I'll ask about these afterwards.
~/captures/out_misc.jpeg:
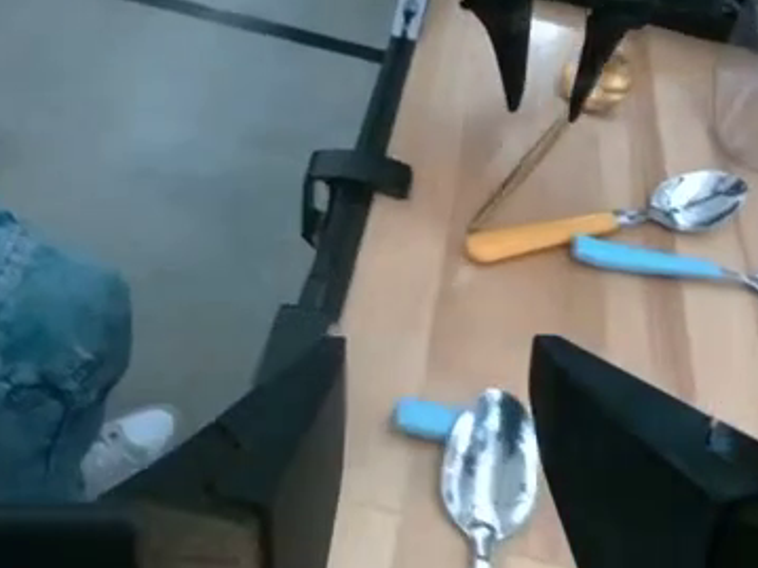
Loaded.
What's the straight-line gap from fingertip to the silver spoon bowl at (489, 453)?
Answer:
19.7 cm.
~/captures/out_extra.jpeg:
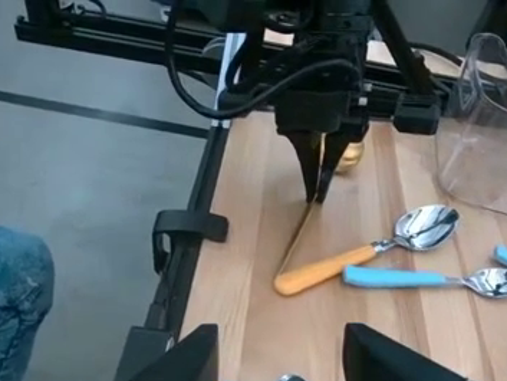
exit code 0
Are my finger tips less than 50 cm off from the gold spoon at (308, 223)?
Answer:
Yes.
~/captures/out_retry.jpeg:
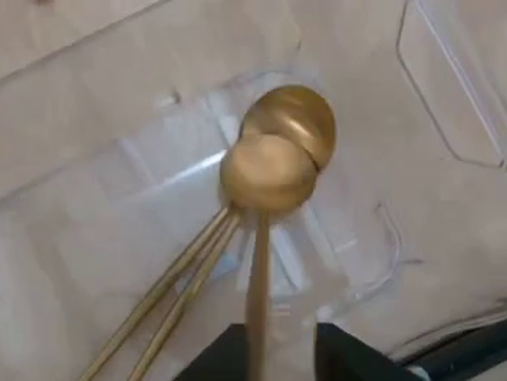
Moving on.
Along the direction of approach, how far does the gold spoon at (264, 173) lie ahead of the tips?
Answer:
14.3 cm.
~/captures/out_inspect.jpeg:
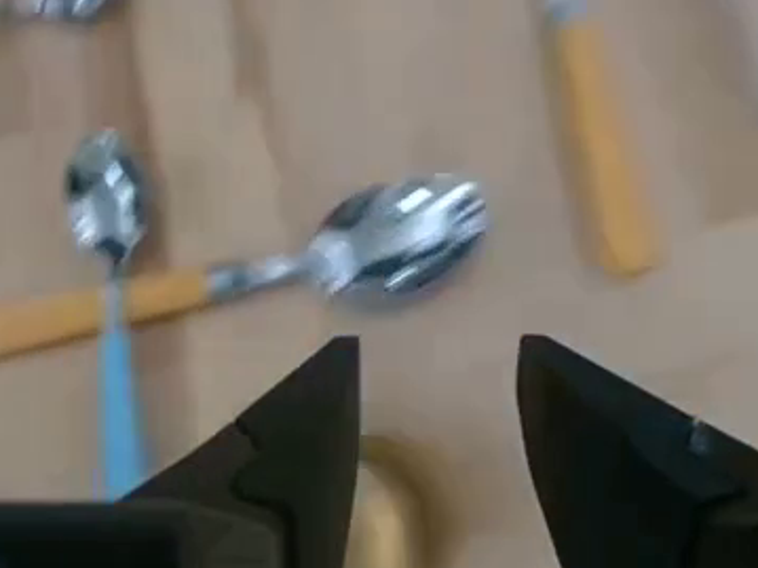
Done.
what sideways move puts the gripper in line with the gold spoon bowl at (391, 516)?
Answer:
Left by 0.6 cm.
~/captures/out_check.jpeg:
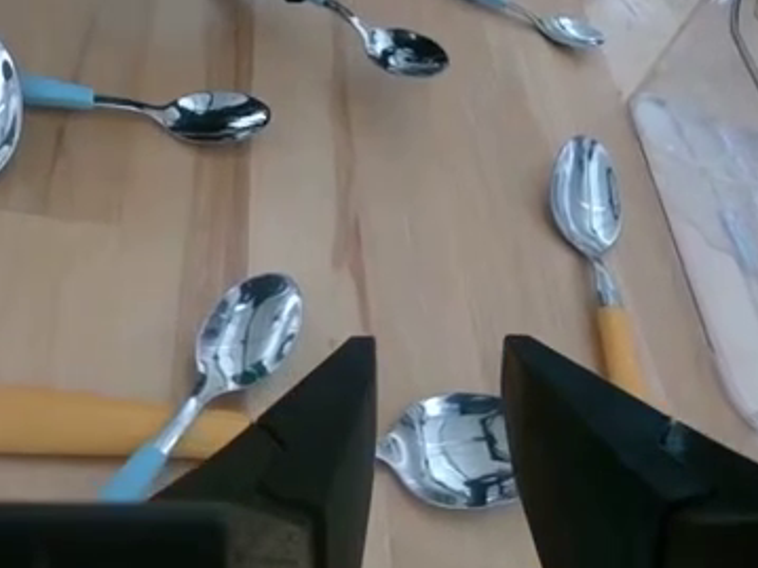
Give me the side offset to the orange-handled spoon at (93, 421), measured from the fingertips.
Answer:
Left by 9.3 cm.
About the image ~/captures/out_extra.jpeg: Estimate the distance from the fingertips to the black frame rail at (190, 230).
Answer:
28.3 cm.
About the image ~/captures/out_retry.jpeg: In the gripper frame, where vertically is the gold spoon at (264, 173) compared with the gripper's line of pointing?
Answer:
Up by 1.2 cm.
